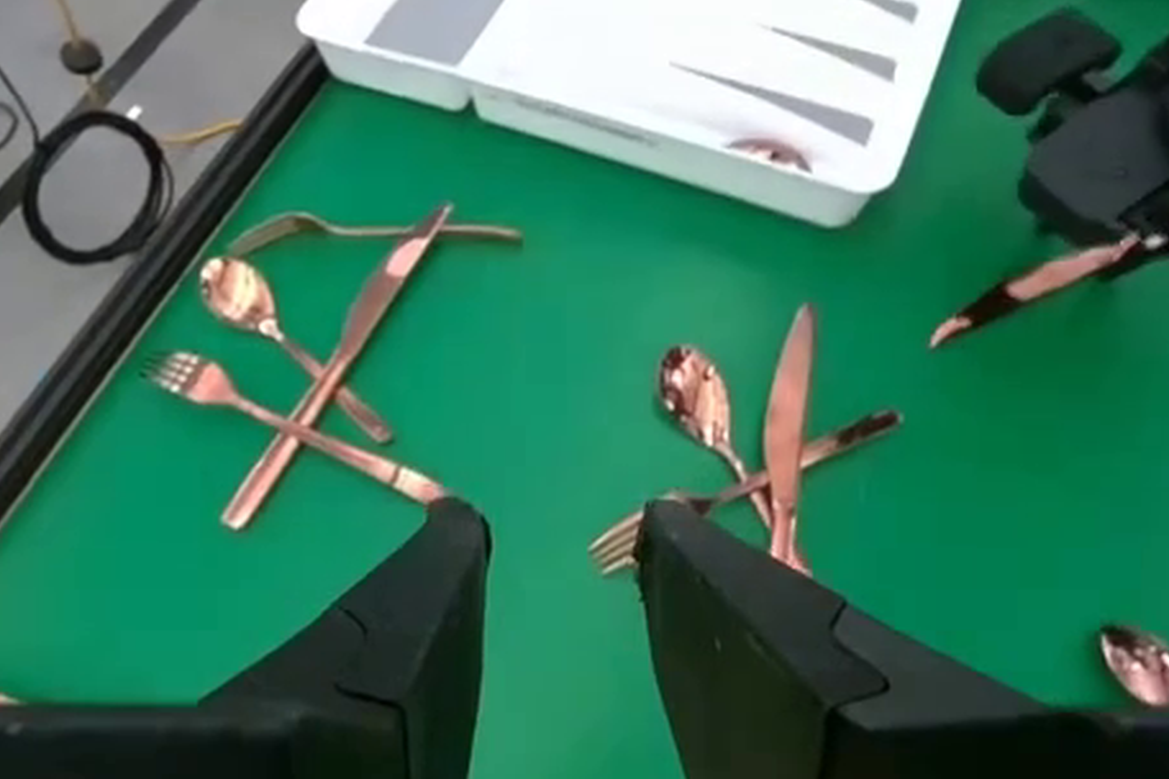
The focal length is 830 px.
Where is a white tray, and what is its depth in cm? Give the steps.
Position in the image: (647, 47)
Endpoints: (339, 79), (931, 79)
Apparent span = 931 − 339 = 592 px
Real span ≈ 37.6 cm
Distance = focal length × real span / apparent span = 830 × 37.6 / 592 = 52.7 cm
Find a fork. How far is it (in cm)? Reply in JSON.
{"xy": [613, 549], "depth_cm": 41.2}
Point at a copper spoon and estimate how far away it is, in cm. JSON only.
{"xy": [693, 390], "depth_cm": 43.6}
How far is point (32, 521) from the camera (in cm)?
44.1
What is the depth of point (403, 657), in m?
0.065
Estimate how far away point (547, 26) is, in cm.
56.3
